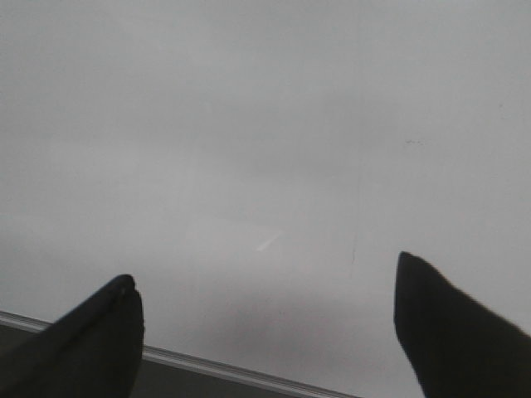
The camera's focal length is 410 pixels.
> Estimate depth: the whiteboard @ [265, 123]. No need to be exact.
281 mm
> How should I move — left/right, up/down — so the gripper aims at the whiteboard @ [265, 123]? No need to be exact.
2 mm left, then 15 mm up
